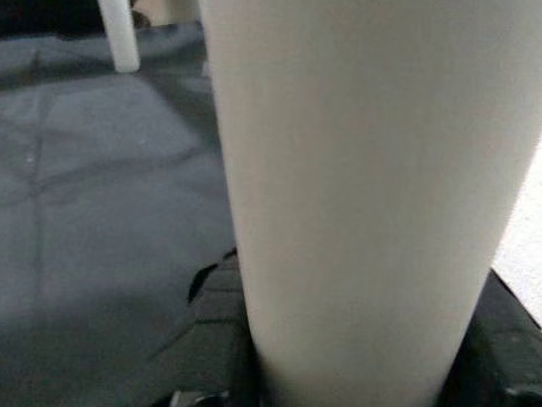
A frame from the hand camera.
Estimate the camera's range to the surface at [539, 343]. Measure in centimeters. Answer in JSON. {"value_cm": 6.1}
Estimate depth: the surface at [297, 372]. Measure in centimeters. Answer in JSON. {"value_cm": 6.1}
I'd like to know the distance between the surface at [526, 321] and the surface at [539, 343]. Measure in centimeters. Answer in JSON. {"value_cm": 0.4}
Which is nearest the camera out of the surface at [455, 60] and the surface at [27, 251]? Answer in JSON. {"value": "surface at [455, 60]"}
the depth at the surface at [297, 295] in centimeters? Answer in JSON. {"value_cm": 5.4}
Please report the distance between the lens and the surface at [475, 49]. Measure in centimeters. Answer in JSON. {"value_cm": 3.8}
